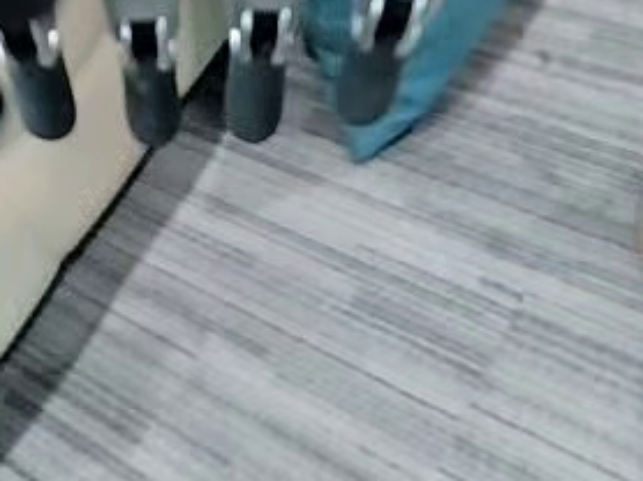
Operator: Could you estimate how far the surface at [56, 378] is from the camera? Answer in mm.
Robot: I'd say 664 millimetres.
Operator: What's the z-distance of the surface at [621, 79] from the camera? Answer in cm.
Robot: 76.3 centimetres.
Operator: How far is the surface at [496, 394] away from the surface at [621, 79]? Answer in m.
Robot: The distance is about 0.338 metres.
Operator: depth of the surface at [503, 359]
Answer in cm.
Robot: About 64.3 centimetres.
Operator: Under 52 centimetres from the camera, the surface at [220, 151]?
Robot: No.
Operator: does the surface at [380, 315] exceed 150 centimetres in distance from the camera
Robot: No.
